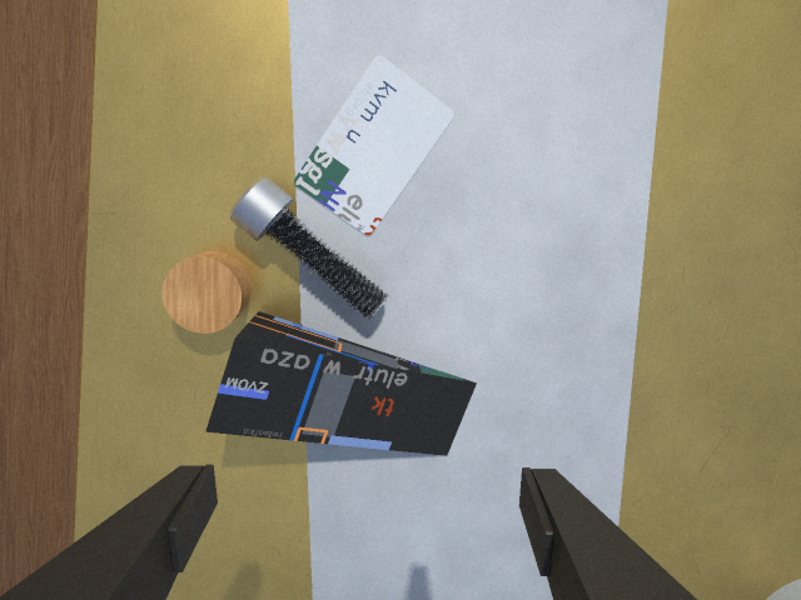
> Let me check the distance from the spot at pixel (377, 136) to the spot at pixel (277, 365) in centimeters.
14 cm
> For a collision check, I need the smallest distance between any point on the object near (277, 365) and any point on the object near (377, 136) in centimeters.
6 cm
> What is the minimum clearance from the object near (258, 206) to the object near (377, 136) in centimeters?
1 cm
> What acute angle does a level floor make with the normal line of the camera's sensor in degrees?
77 degrees
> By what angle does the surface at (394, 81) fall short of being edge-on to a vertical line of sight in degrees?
90 degrees
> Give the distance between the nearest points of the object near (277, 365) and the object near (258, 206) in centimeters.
2 cm
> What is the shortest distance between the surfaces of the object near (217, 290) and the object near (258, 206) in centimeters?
2 cm
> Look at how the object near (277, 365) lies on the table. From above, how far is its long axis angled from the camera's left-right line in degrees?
20 degrees
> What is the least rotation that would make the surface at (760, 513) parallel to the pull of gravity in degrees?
90 degrees
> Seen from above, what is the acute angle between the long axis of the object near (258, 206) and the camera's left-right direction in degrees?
42 degrees
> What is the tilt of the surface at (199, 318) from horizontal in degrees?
0 degrees
